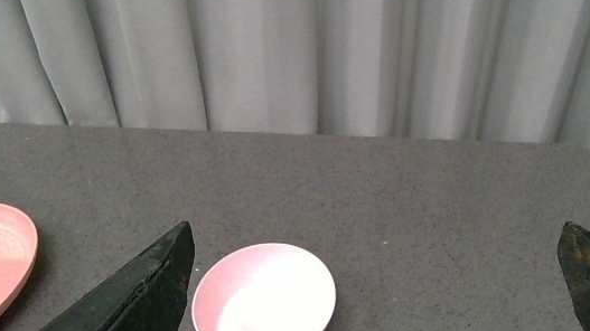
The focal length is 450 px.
Question: In the gripper's camera frame: up or down to point at the bowl at pixel (264,310)?
Answer: down

Question: Horizontal alignment with the bowl at pixel (264,310) requires moving which way, left or right?
Answer: left

Question: Ignoring left-right and up-down, how far ahead of the fingers along the approach axis is the bowl at pixel (264,310)? A rough figure will do.
Answer: 0.20 m

